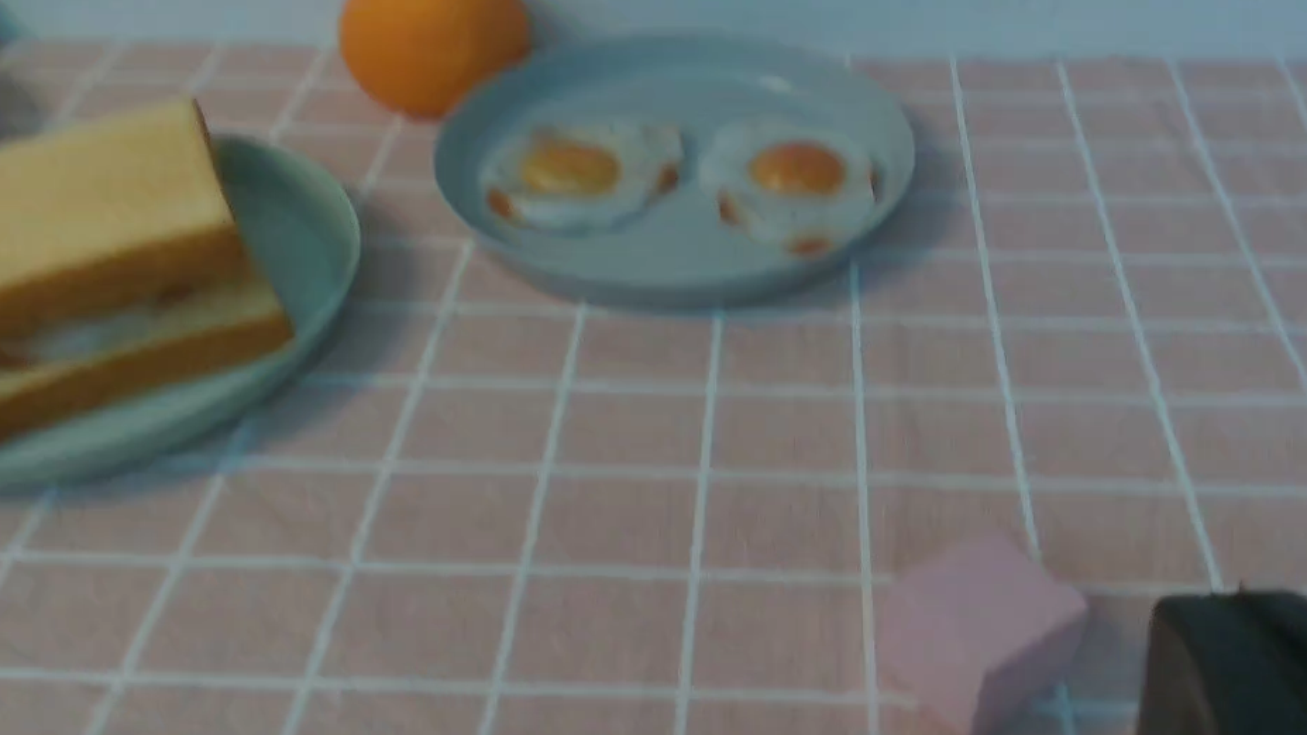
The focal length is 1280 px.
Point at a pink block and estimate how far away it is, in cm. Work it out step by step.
Location: (983, 621)
Edge pixels: (916, 695), (1037, 566)
Span in pixels = √((1037 - 916)² + (695 - 566)²) = 177 px
Physical span ≈ 4.4 cm
Distance from the camera = focal length · physical span / span in pixels = 1280 · 4.4 / 177 = 31.8 cm
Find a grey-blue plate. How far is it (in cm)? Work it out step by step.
Location: (676, 261)
Edge pixels: (434, 170), (912, 170)
Span in pixels = 912 - 434 = 478 px
Physical span ≈ 18.7 cm
Distance from the camera = focal length · physical span / span in pixels = 1280 · 18.7 / 478 = 50.1 cm
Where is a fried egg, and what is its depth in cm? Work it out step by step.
Location: (575, 177)
Edge pixels: (484, 184), (678, 171)
Span in pixels = √((678 - 484)² + (184 - 171)²) = 194 px
Physical span ≈ 7.7 cm
Distance from the camera = focal length · physical span / span in pixels = 1280 · 7.7 / 194 = 50.8 cm
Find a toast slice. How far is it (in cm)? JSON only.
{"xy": [24, 236], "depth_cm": 40.9}
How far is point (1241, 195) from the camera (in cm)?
51.0
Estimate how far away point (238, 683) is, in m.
0.33
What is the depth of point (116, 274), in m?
0.40
